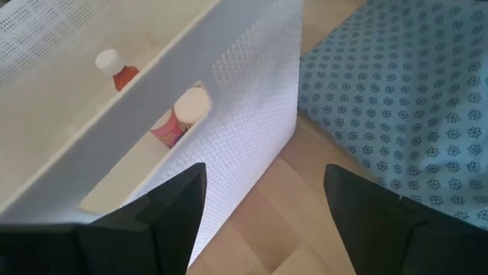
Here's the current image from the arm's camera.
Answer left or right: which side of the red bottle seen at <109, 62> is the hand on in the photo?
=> right
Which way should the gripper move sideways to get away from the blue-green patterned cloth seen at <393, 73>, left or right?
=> left
